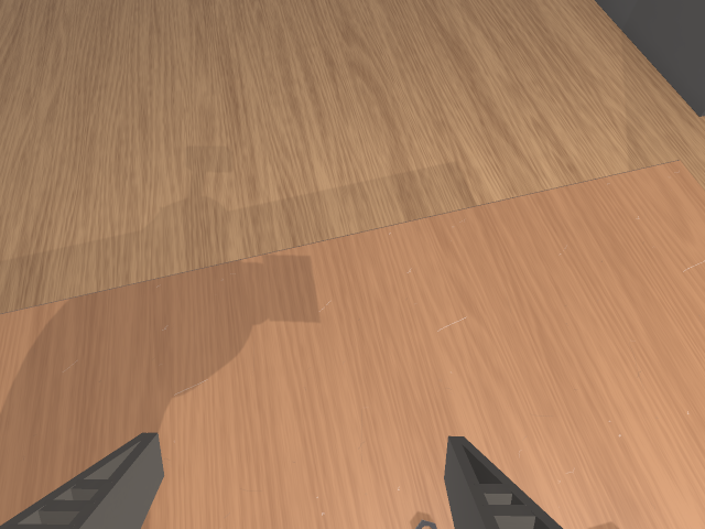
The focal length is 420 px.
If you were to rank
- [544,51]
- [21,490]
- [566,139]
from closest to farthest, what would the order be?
[21,490]
[566,139]
[544,51]

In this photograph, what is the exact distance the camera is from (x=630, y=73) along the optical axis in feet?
4.274

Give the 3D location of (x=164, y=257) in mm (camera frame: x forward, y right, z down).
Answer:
(1084, -480, -18)

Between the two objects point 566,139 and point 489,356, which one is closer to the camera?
point 489,356

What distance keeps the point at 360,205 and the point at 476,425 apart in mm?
889

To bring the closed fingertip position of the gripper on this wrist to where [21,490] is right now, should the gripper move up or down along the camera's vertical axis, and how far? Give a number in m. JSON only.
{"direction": "down", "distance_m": 0.103}

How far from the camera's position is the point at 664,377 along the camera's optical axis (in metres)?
0.285

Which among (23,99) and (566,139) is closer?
(566,139)

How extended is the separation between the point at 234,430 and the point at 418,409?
0.124 m

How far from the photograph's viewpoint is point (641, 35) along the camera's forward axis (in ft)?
4.345

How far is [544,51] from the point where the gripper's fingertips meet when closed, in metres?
1.604

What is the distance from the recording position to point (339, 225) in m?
1.099

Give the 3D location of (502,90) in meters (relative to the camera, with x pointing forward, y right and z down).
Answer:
(1.299, 0.460, -0.531)

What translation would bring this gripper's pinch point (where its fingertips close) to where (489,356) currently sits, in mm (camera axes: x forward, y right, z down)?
(201, 108, 21)

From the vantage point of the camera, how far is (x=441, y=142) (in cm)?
121.4

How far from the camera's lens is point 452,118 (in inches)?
49.48

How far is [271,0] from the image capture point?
63.28 inches

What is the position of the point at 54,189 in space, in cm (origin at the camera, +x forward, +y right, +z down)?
(121.8, -85.5, -21.7)

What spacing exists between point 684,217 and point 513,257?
14.5cm

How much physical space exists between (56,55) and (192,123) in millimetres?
680

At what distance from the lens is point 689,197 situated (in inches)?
13.83

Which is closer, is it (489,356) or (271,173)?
(489,356)

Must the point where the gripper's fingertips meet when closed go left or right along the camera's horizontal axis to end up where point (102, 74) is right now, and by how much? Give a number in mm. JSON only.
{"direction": "left", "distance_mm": 844}

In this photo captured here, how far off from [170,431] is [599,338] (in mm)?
304

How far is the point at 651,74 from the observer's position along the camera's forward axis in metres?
1.295

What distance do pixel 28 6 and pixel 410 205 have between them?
70.26 inches

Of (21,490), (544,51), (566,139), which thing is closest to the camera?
(21,490)
